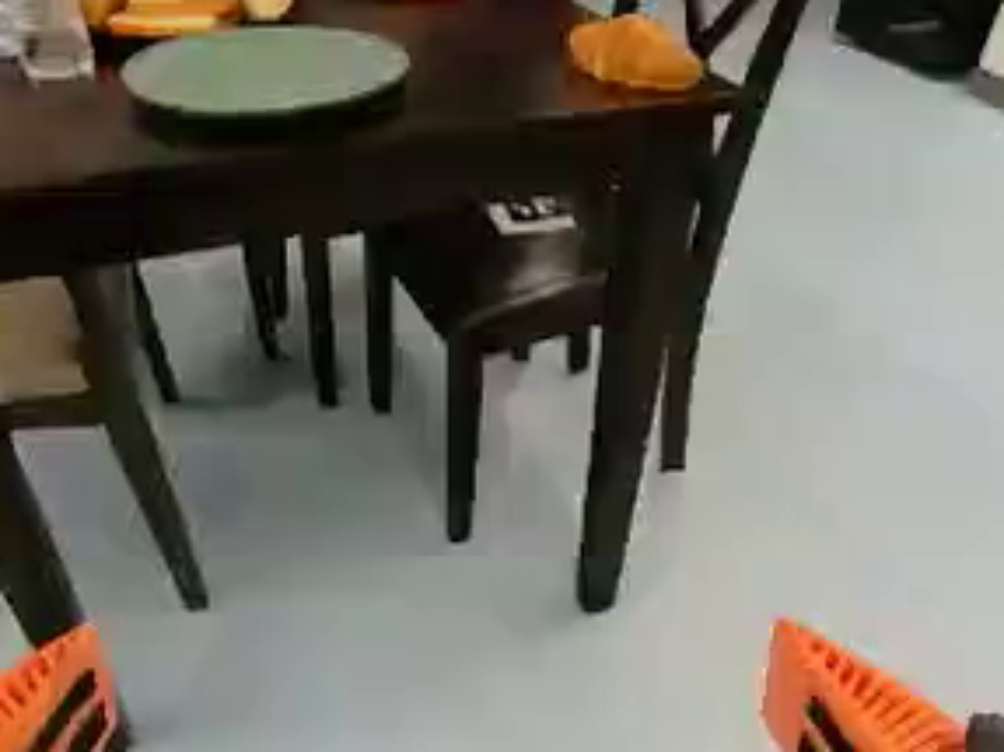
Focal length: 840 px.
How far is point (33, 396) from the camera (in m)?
0.915
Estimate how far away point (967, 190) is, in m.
2.336
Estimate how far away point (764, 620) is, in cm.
117.6
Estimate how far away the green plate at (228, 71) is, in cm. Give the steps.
Physical size ≈ 24.0 cm
Edges: (124, 71), (407, 71)
Size in the image = 407 - 124 = 283 px
Distance from the camera = focal length × physical size / size in the image = 840 × 24.0 / 283 = 71.2 cm
